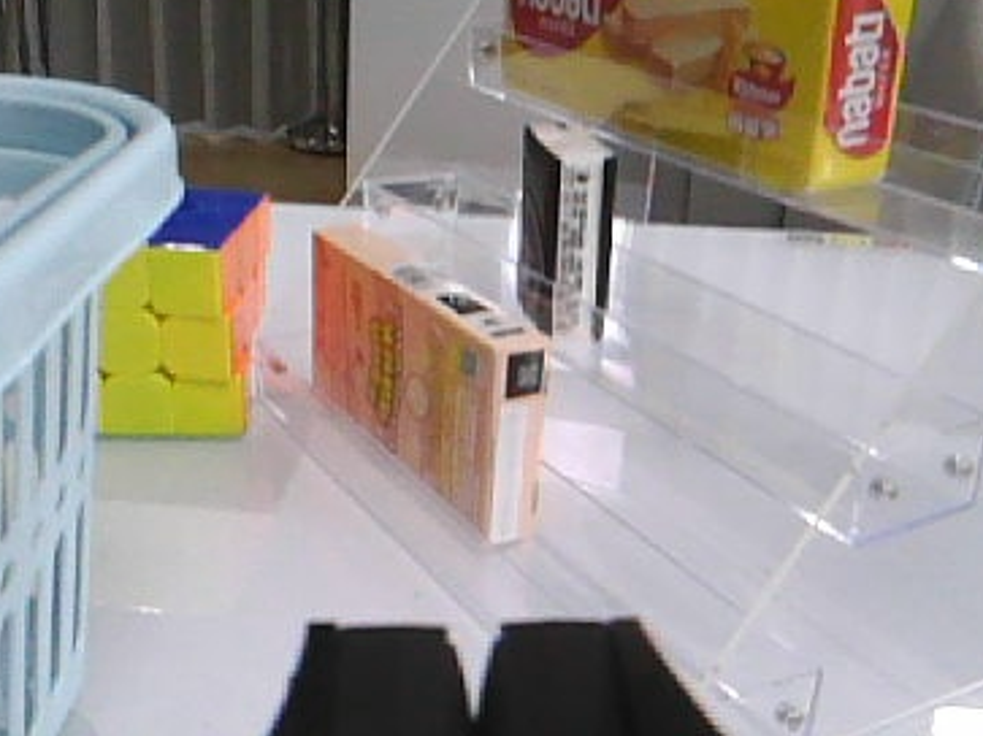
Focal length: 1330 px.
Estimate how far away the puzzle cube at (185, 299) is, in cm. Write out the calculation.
Actual size ≈ 11.3 cm
Endpoints: (175, 437), (194, 189)
Size in the image = √((194 - 175)² + (437 - 189)²) = 249 px
Depth = focal length × actual size / size in the image = 1330 × 11.3 / 249 = 60.4 cm
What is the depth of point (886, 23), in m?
0.44
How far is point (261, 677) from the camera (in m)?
0.43
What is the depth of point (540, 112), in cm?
58.3
